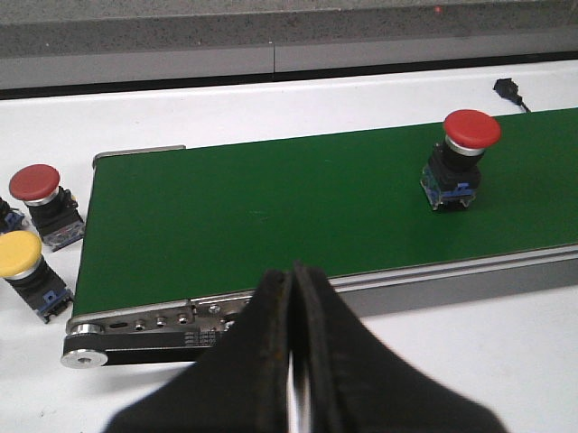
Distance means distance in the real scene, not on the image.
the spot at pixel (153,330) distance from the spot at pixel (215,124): 11.0 inches
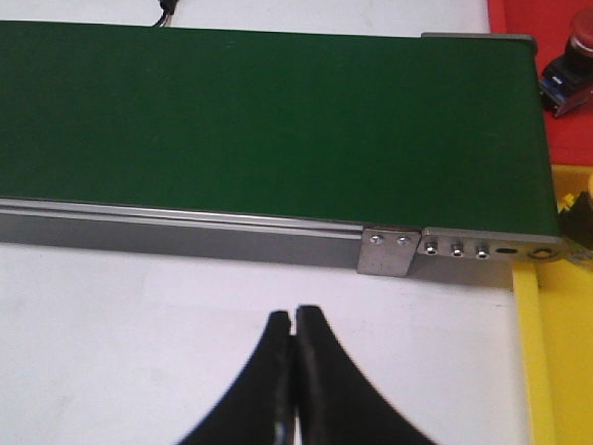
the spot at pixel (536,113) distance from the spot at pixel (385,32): 7.1 inches
